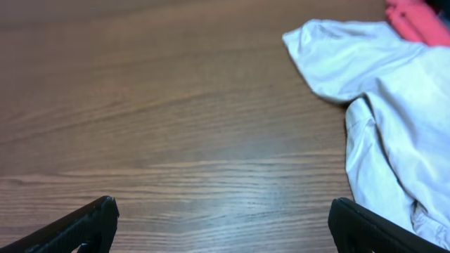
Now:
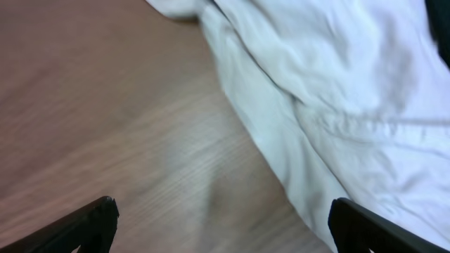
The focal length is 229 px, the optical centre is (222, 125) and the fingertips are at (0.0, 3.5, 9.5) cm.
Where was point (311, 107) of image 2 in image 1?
[432, 218]
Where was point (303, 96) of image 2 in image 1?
[427, 205]
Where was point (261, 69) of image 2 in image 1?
[390, 167]
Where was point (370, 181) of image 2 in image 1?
out of view
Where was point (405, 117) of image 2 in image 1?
out of view
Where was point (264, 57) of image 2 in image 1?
[397, 157]
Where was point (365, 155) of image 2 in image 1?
out of view
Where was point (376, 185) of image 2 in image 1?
out of view
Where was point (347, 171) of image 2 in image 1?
out of view
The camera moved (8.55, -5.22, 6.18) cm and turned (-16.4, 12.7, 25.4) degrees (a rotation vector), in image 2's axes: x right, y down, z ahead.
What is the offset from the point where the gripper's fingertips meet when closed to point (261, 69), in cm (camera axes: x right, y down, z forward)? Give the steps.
Match in image 1: (390, 167)
Lens distortion: small
With the camera's turn undone = (390, 167) rotated by (16.4, -12.7, -25.4) degrees = (315, 43)
Parallax in x = 315 - 261 = 54 px
Pixels from centre = 315 - 222 = 93 px
Depth = (focal length * move right - pixels from centre * move ahead) / parallax = (229 * 8.55 - 93 * 6.18) / 54 = (1957.95 - 574.74) / 54 = 1383.21 / 54 = 25.6 cm
Right of the camera = (x - centre x) * depth / focal length = (261 - 222) * 25.6 / 229 = 4.4 cm
Down from the camera = (y - centre y) * depth / focal length = (69 - 125) * 25.6 / 229 = -6.3 cm
From the fingertips = (right, down, depth) - fingertips = (4.4, -6.3, 25.6) - (0.0, 3.5, 9.5) = (4.4, -9.8, 16.1) cm
Between the fingers? no
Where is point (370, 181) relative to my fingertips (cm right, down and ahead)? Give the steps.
Match in image 1: out of view, so can't triangulate
Depth by eye: about 22.3 cm
Right of the camera = (x - centre x) * depth / focal length = (370 - 222) * 22.3 / 229 = 14.4 cm
Down from the camera = (y - centre y) * depth / focal length = (181 - 125) * 22.3 / 229 = 5.5 cm
From the fingertips = (right, down, depth) - fingertips = (14.4, 5.5, 22.3) - (0.0, 3.5, 9.5) = (14.4, 2.0, 12.8) cm
Between the fingers? no
